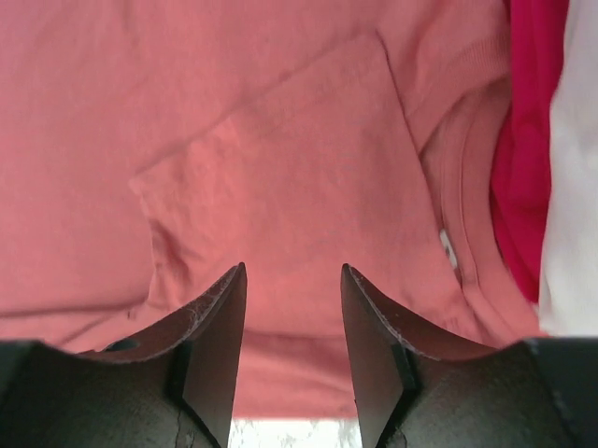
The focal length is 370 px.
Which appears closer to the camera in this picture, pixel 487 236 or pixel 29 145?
pixel 487 236

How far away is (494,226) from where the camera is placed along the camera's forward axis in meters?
0.192

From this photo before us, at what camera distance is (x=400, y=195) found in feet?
0.719

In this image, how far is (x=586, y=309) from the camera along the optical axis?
131mm

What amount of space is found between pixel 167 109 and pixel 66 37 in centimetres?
9.6

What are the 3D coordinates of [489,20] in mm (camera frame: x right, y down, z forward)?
(93, -100, 175)

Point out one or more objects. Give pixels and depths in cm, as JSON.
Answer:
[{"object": "salmon-red t-shirt", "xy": [280, 140], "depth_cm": 23.1}, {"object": "cream-white shirt", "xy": [575, 187], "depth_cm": 12.7}, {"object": "magenta shirt", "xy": [528, 140], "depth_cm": 15.9}]

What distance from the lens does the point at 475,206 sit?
0.635 feet

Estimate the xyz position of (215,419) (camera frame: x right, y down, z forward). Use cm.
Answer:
(-2.1, 5.0, 9.4)

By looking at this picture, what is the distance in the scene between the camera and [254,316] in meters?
0.260

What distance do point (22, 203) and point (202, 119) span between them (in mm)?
179

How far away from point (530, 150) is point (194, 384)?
0.534 ft

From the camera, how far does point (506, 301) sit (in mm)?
212

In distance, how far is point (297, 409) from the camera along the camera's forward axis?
0.265 meters

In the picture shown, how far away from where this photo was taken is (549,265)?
0.142 meters

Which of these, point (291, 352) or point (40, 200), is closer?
point (291, 352)

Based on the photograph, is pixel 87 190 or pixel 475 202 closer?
pixel 475 202

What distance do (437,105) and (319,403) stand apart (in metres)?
0.211
